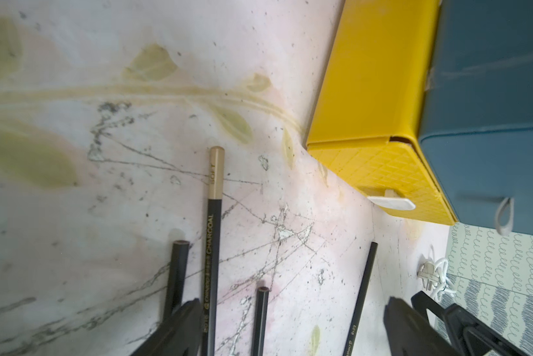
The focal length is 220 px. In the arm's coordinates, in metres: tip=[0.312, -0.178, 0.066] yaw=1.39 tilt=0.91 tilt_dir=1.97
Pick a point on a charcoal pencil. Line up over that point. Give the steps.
Charcoal pencil: pixel (212, 242)
Spot straight below the gripper: (232, 279)
Gap right in the image ≈ -0.016 m
Gap up in the image ≈ 0.025 m
Image right, in the arm's axes = (cos(yaw), sin(yaw)) = (cos(1.39), sin(1.39)) = (0.180, 0.984)
Image up, in the arm's axes = (-sin(yaw), cos(yaw)) = (-0.984, 0.180)
Move = gap right × image right + gap up × image up = -0.016 × (0.180, 0.984) + 0.025 × (-0.984, 0.180) = (-0.027, -0.011) m
New position = tip + move = (0.312, -0.178) + (-0.027, -0.011) = (0.285, -0.189) m
Distance to move = √((-0.027)² + (-0.011)²) = 0.029 m
Already lined up (within 0.02 m)? 0.029 ≥ 0.02, so no
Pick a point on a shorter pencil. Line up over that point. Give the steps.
Shorter pencil: pixel (261, 330)
Spot straight below the gripper: (232, 279)
Gap right in the image ≈ 0.019 m
Gap up in the image ≈ -0.036 m
Image right, in the arm's axes = (cos(yaw), sin(yaw)) = (cos(1.39), sin(1.39)) = (0.180, 0.984)
Image up, in the arm's axes = (-sin(yaw), cos(yaw)) = (-0.984, 0.180)
Move = gap right × image right + gap up × image up = 0.019 × (0.180, 0.984) + (-0.036) × (-0.984, 0.180) = (0.039, 0.012) m
New position = tip + move = (0.312, -0.178) + (0.039, 0.012) = (0.351, -0.166) m
Distance to move = √(0.039² + 0.012²) = 0.041 m
Already lined up (within 0.02 m)? 0.041 ≥ 0.02, so no
